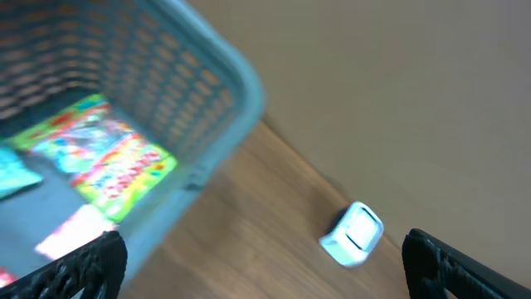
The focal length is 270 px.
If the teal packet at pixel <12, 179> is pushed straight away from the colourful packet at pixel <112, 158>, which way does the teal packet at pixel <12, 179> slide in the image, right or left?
left
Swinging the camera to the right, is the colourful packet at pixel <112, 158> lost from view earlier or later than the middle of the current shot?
earlier
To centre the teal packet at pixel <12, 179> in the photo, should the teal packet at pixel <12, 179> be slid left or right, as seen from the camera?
right
